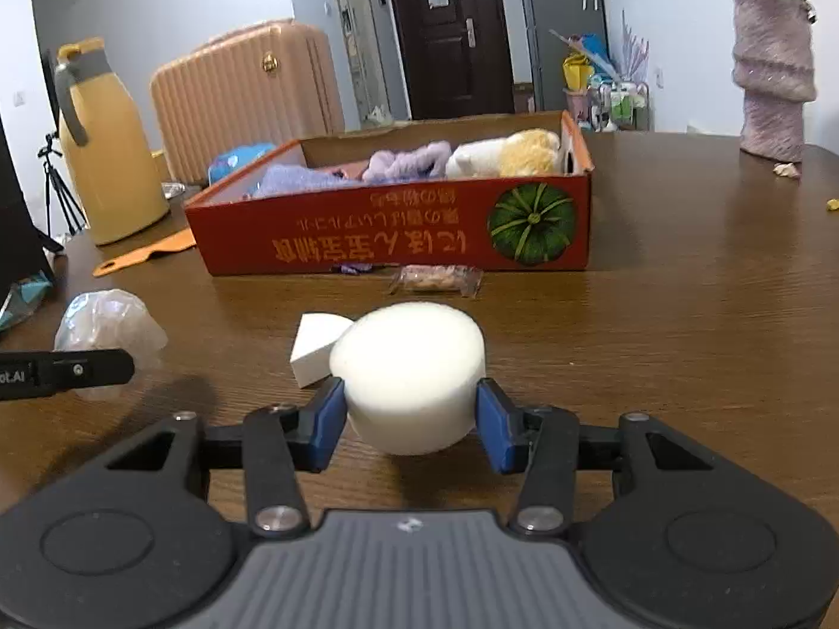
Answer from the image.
Can you tell whether the round white sponge is farther from the camera or closer to it than the wedge?
closer
Can you tell me if the round white sponge is narrow enough for a gripper that opens to 0.03 m? (yes/no)
No.
Depth from the camera, the small wrapped snack as reference: is the round white sponge farther or closer?
closer
